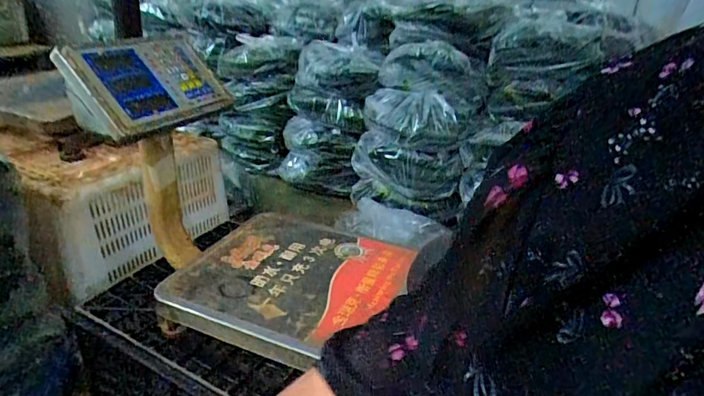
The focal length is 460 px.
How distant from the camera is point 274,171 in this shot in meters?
1.96

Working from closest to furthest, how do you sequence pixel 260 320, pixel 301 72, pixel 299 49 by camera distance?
pixel 260 320 < pixel 301 72 < pixel 299 49

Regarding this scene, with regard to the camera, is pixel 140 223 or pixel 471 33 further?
pixel 471 33

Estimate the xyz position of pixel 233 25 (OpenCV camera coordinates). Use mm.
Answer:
(-489, -711, 1899)

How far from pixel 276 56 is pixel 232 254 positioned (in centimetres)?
139.0

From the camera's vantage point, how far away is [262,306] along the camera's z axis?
64.3 cm

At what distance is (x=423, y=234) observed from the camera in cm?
116.8

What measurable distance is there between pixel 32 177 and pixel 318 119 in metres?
1.04

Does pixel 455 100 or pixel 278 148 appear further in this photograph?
pixel 278 148

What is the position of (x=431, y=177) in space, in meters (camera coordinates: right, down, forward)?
(0.253, -0.063, 1.457)

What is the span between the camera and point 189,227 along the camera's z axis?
1.13 metres

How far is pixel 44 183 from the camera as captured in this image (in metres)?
0.84

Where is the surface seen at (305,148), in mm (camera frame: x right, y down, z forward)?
(-179, -190, 1789)

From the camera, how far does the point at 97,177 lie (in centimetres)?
88.0

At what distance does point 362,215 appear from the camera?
1262 mm

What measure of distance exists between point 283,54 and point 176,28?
46.9 cm

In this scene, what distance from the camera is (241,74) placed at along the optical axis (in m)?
1.82

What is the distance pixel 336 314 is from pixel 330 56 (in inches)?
49.99

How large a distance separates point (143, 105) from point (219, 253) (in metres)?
0.27

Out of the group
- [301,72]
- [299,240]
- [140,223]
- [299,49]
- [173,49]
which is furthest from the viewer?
[299,49]

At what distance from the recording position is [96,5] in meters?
2.05

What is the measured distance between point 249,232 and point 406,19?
3.824ft

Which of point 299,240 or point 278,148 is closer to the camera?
point 299,240
